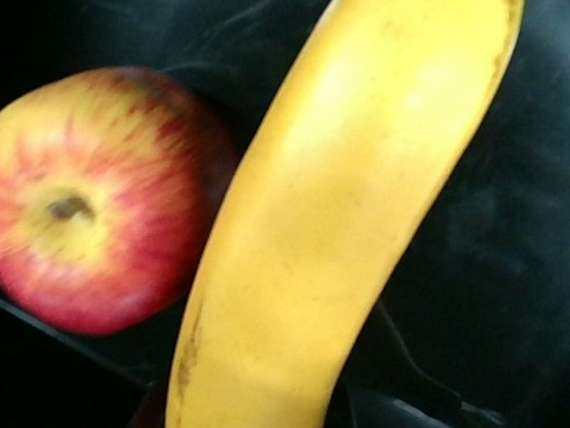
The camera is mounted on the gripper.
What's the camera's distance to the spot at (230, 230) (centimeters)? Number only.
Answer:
11.8
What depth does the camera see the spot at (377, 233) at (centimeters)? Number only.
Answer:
11.1
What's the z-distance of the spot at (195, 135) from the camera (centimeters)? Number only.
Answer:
15.5
